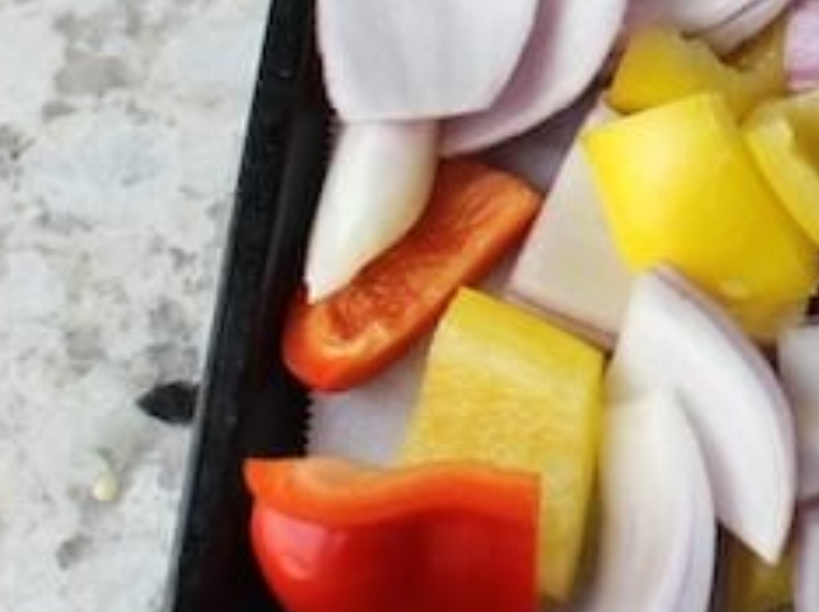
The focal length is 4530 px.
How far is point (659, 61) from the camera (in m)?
0.682
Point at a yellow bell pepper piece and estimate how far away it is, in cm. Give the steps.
Pixel: (516, 414)
Opposite edges: (460, 292), (575, 585)
Size in pixels = sqrt((575 - 460)^2 + (585 - 292)^2) = 315 px
Physical size ≈ 4.6 cm
Distance from the camera = focal length * physical size / size in pixels = 4530 * 4.6 / 315 = 66.2 cm
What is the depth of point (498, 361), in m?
0.658
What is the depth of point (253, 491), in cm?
64.3
